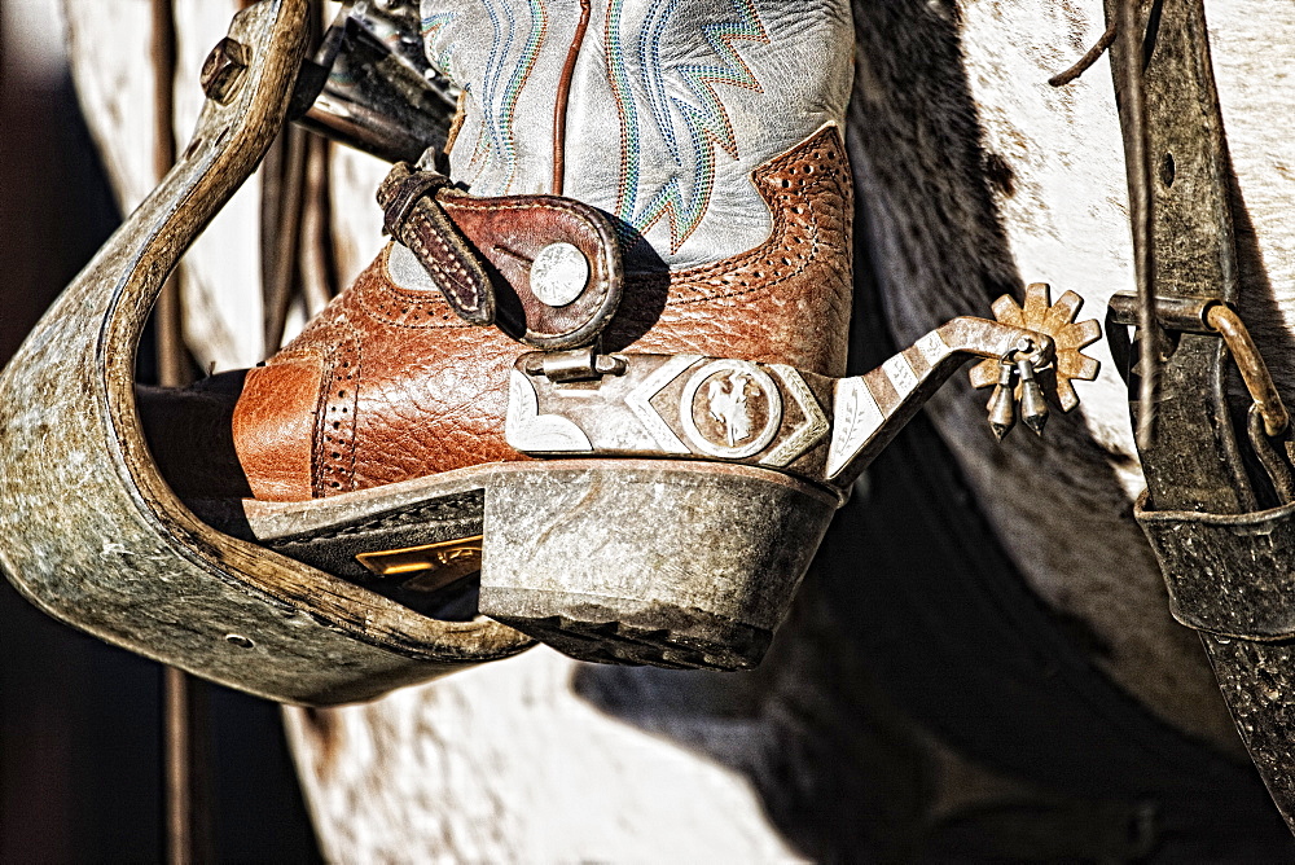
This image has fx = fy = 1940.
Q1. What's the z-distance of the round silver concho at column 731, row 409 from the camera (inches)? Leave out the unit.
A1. 20.4

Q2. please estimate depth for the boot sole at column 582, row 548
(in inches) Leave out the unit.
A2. 20.7

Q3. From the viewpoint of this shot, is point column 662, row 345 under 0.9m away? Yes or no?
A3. yes

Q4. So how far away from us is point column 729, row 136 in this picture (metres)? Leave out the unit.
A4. 0.542

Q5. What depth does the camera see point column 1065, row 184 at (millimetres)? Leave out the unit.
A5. 571

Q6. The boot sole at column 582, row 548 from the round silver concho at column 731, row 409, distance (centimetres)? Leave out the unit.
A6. 5.5

